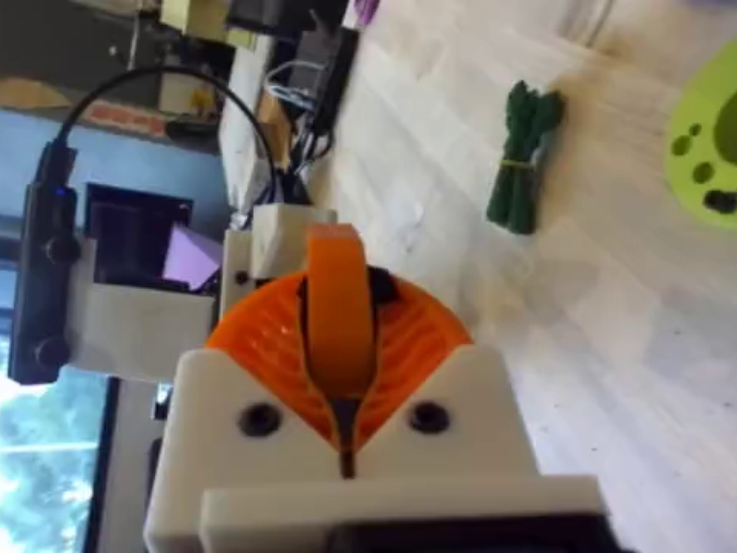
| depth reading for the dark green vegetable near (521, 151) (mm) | 389 |
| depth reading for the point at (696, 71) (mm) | 297 |
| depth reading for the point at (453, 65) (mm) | 539 |
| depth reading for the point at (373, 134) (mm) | 706 |
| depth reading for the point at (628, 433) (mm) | 299 |
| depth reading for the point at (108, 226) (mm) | 2140 |
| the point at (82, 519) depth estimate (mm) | 3350 |
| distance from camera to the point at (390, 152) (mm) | 644 |
